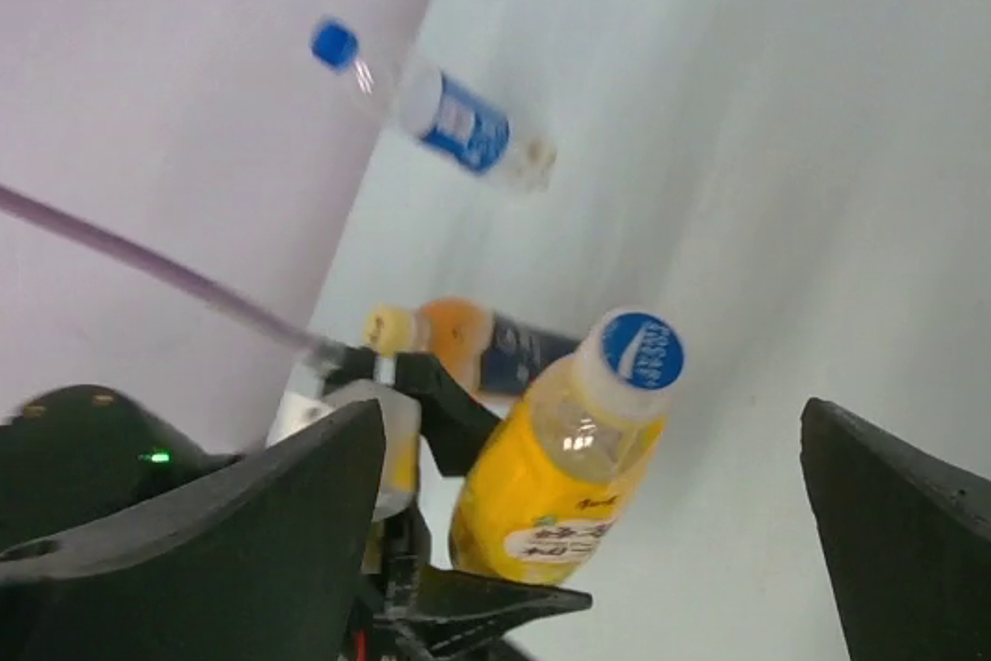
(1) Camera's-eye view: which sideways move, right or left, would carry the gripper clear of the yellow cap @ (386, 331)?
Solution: right
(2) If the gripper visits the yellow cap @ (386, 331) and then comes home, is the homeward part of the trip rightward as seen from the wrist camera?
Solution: yes
